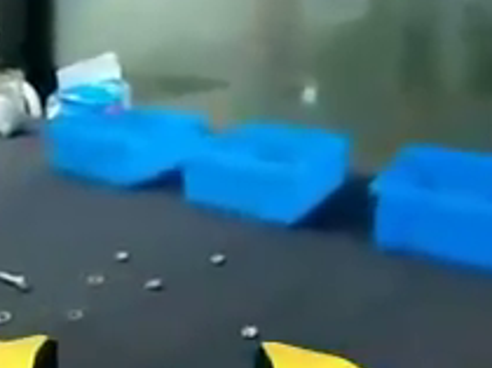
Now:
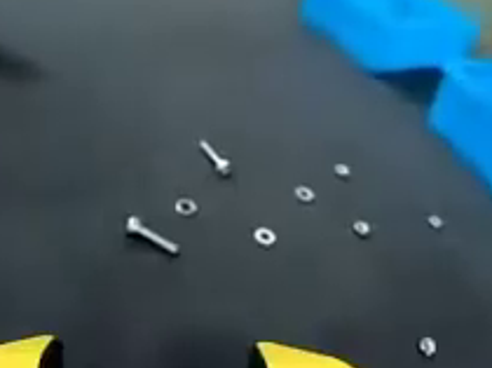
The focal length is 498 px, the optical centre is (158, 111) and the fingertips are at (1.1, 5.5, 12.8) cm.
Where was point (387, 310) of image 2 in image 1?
[206, 326]
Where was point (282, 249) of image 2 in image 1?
[92, 318]
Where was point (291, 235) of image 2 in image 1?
[95, 308]
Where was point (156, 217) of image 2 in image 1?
out of view
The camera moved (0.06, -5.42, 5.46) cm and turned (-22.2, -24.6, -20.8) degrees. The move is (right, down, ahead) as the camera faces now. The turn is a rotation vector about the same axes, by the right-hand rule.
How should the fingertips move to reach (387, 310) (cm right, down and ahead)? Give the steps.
Same point in image 1: (206, 326)
Lens distortion: too large to triangulate
Depth ≈ 20.4 cm
Right of the camera ≈ 10.8 cm
Down from the camera ≈ 9.4 cm
Offset = (right, down, depth) − fingertips = (10.8, 9.4, 20.4) − (1.1, 5.5, 12.8) = (9.7, 3.9, 7.6) cm
Between the fingers? no
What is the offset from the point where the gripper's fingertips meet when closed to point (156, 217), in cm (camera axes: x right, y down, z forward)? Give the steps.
Same point in image 1: out of view, so can't triangulate
Depth ≈ 23.2 cm
Right of the camera = (x − centre x) × depth / focal length = (156 − 158) × 23.2 / 498 = -0.1 cm
Down from the camera = (y − centre y) × depth / focal length = (217 − 111) × 23.2 / 498 = 4.9 cm
Offset = (right, down, depth) − fingertips = (-0.1, 4.9, 23.2) − (1.1, 5.5, 12.8) = (-1.2, -0.6, 10.4) cm
Between the fingers? no
